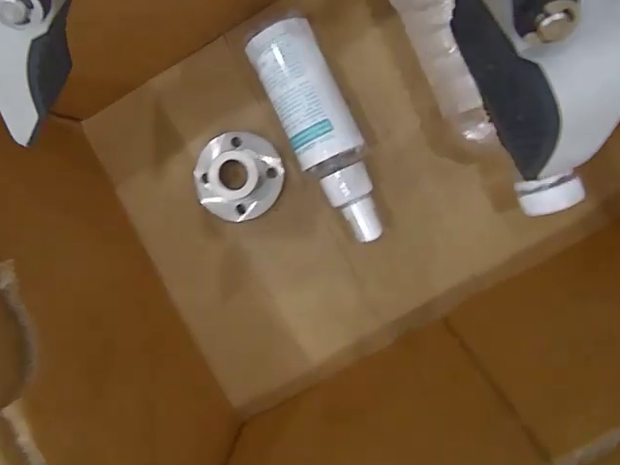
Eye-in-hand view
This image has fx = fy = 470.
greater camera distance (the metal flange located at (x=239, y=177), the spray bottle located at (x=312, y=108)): metal flange
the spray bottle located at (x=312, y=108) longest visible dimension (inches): 5.3
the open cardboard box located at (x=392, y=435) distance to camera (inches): 7.3
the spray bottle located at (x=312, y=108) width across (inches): 1.5
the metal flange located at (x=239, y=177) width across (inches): 2.2
